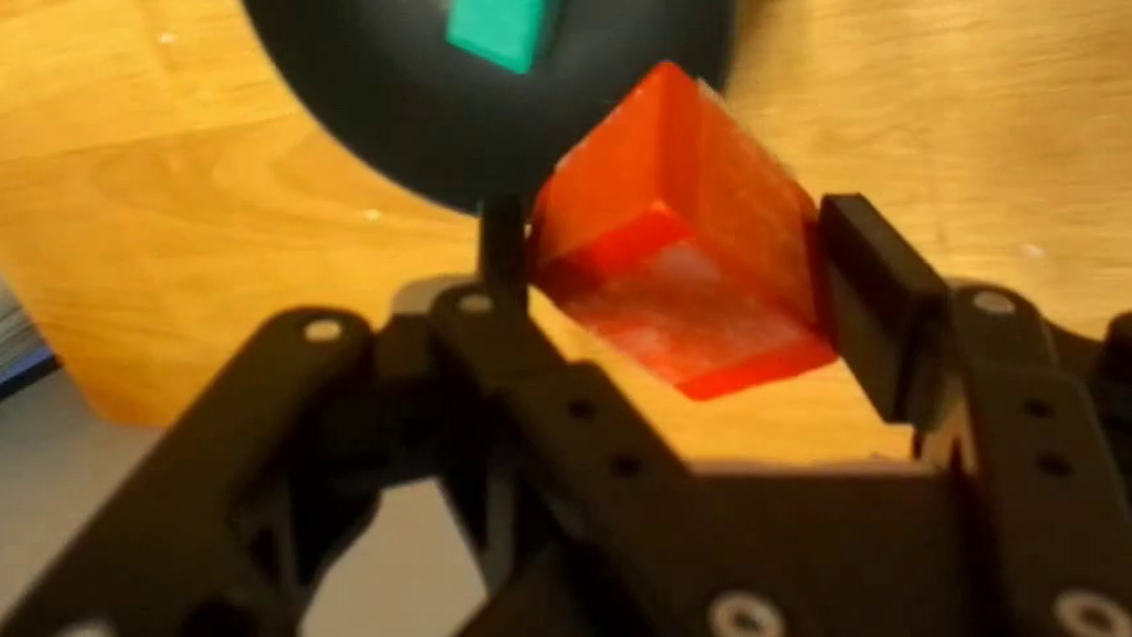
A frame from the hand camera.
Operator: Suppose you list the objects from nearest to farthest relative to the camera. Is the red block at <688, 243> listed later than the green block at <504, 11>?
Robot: No
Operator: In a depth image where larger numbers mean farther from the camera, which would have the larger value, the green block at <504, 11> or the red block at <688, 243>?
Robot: The green block
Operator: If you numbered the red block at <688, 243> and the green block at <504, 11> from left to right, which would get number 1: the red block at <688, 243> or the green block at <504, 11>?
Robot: The green block
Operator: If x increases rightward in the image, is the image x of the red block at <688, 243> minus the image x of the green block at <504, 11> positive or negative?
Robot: Positive
